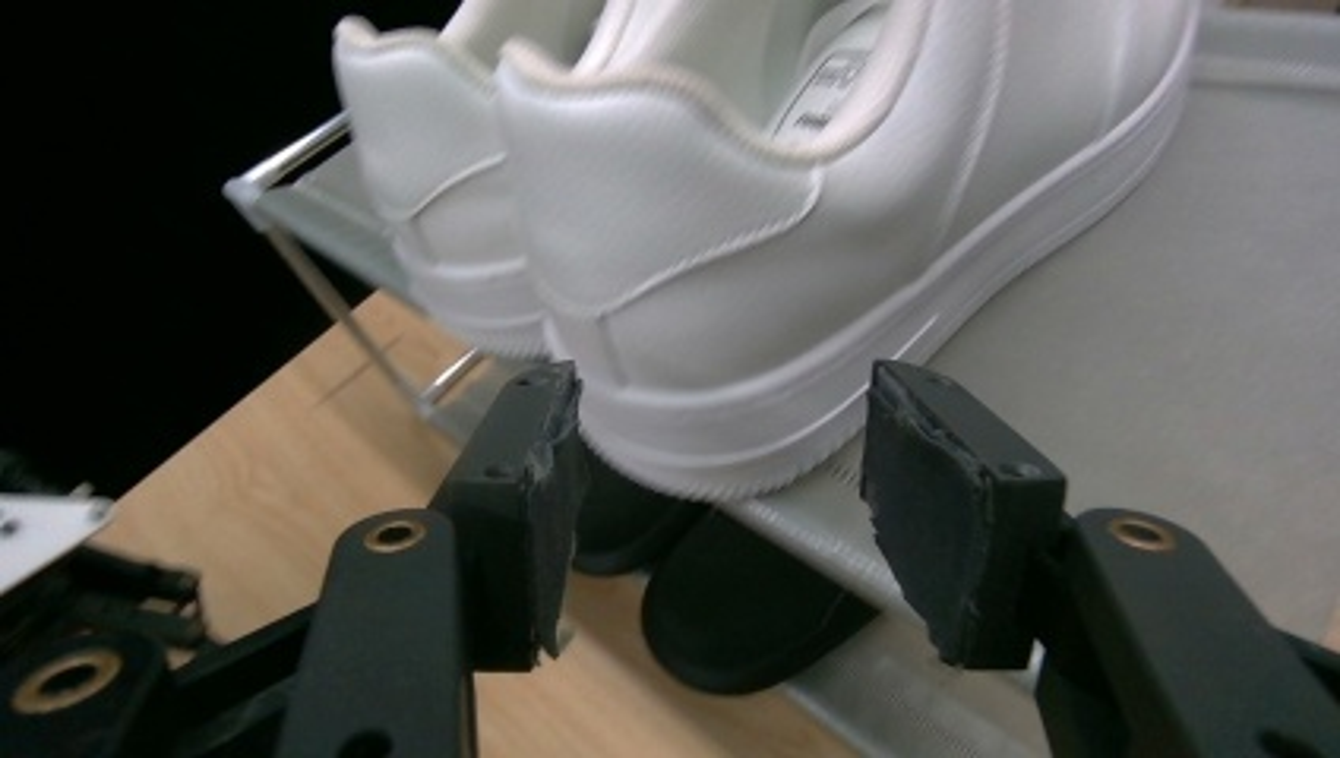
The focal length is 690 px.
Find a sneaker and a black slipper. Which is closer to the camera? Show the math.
Sneaker: at (820, 162), depth: about 13.4 cm
Black slipper: at (747, 614), depth: about 32.0 cm
Depths: 13.4 < 32.0
Answer: sneaker
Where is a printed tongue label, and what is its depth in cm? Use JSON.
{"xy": [826, 83], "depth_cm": 19.3}
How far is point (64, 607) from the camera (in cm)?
27.8
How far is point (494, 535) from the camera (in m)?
0.072
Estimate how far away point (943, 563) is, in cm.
8.0
